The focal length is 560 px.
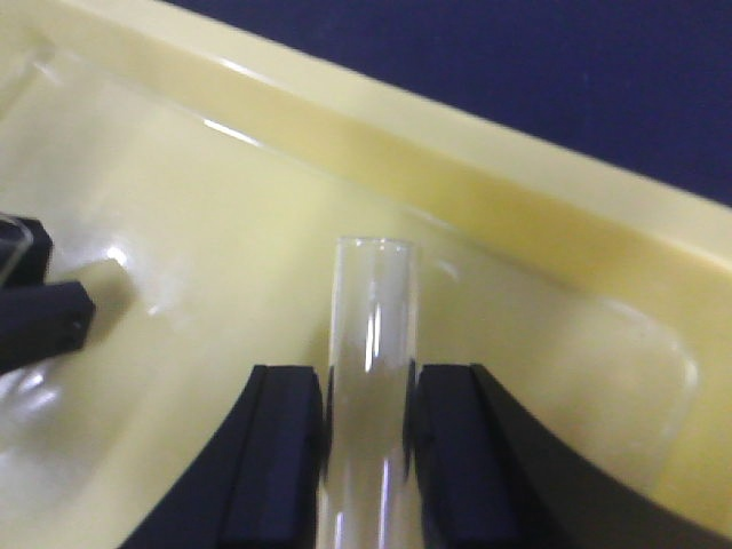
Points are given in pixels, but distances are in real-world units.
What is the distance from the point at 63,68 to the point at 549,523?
0.879ft

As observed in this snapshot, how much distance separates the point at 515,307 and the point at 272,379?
3.59 inches

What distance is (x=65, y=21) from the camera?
0.228 metres

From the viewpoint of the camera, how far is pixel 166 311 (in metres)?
0.202

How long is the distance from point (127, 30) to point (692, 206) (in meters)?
0.194

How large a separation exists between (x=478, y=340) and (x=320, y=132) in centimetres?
8.4

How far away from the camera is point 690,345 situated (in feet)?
0.503

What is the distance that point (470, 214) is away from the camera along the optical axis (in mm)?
172

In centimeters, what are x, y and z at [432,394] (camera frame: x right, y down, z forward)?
(1.3, 2.6, 10.8)

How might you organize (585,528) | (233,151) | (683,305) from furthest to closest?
(233,151), (683,305), (585,528)

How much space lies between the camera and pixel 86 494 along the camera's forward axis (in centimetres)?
19.0

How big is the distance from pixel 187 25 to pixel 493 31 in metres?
0.111

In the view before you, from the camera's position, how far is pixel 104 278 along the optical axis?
213 mm

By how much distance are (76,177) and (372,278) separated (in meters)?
0.178

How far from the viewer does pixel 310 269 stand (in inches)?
7.67

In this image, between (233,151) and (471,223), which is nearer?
(471,223)

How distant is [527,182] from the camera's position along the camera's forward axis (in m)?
0.152

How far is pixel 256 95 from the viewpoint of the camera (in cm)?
19.1

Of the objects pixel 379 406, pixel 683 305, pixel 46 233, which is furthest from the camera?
pixel 46 233

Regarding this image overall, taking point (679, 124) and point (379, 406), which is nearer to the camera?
point (379, 406)

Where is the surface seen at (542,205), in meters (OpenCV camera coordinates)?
(0.047, -0.014, 0.152)

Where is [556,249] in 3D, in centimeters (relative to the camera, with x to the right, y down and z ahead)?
(5.4, -0.2, 16.1)

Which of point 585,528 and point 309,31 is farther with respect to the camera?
point 309,31
